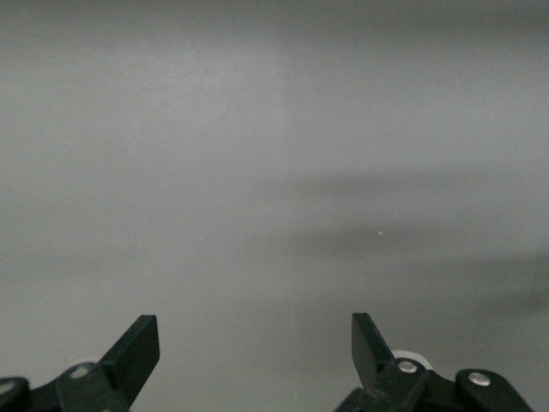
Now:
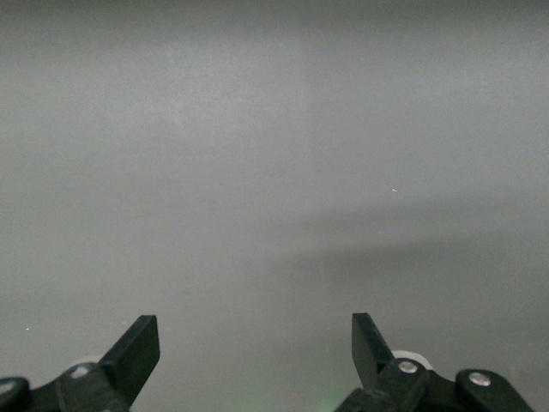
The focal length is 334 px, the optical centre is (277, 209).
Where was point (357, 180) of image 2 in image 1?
[339, 220]
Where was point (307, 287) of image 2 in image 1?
[276, 332]
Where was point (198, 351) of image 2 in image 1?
[153, 392]
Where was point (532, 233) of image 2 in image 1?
[533, 288]
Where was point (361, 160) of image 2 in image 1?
[345, 197]
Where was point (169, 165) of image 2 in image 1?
[121, 190]
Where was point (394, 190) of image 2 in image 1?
[381, 234]
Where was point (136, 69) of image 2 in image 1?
[82, 76]
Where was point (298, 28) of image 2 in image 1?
[278, 38]
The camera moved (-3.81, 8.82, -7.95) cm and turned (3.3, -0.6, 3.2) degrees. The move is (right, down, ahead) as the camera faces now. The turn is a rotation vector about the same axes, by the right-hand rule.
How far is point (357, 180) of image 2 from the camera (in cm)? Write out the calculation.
Same point in image 1: (339, 220)
Lens distortion: small
With the camera's turn undone = (339, 220) rotated by (-3.3, 0.6, -3.2) degrees = (344, 236)
Parallax in y = 236 - 180 = 56 px
Pixels from centre = 236 - 209 = 27 px
Depth = (focal length * move down - pixels from centre * move ahead) / parallax = (334 * 8.82 - 27 * (-7.95)) / 56 = (2945.88 - (-214.65)) / 56 = 3160.53 / 56 = 56.4 cm
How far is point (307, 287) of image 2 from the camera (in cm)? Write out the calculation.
Same point in image 1: (276, 332)
Lens distortion: small
With the camera's turn undone = (276, 332) rotated by (-3.3, 0.6, -3.2) degrees = (287, 354)
Parallax in y = 354 - 287 = 67 px
Pixels from centre = 354 - 209 = 145 px
Depth = (focal length * move down - pixels from centre * move ahead) / parallax = (334 * 8.82 - 145 * (-7.95)) / 67 = (2945.88 - (-1152.75)) / 67 = 4098.63 / 67 = 61.2 cm
